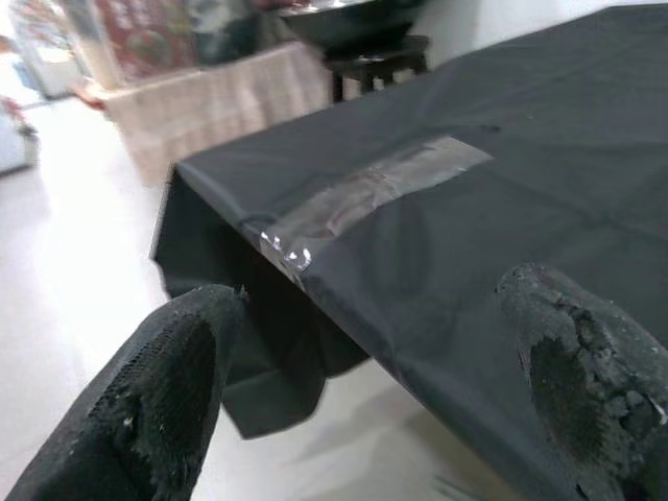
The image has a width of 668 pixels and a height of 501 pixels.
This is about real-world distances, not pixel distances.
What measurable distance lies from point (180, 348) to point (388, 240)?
0.730 ft

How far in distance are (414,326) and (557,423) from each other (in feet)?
0.475

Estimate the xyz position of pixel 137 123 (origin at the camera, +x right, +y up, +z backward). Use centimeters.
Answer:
(-52.5, 32.4, -110.6)

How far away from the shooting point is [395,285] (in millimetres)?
249

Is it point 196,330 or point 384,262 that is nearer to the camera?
point 196,330

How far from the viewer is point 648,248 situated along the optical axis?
9.55 inches

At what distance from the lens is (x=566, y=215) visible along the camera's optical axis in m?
0.279

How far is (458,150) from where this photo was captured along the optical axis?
1.231 ft

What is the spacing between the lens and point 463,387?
0.187 metres

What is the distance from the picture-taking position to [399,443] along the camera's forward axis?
877 millimetres

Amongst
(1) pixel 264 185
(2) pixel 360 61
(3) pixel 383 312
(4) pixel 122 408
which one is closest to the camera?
(4) pixel 122 408

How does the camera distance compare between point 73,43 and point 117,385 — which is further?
point 73,43

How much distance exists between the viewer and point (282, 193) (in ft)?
1.223

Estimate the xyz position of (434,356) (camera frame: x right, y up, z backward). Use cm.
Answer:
(4.7, -5.2, -20.3)

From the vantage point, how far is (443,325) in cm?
21.8

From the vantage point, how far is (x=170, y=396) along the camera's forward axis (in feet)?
0.226

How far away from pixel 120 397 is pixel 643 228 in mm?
296

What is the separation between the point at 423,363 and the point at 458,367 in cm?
1.6

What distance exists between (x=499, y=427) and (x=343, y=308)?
10.6 cm

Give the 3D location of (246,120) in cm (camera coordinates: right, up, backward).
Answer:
(-26.7, 37.5, -125.3)

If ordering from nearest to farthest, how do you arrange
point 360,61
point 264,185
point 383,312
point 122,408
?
point 122,408
point 383,312
point 264,185
point 360,61

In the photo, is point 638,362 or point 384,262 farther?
point 384,262

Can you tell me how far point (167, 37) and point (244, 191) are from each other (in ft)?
3.117
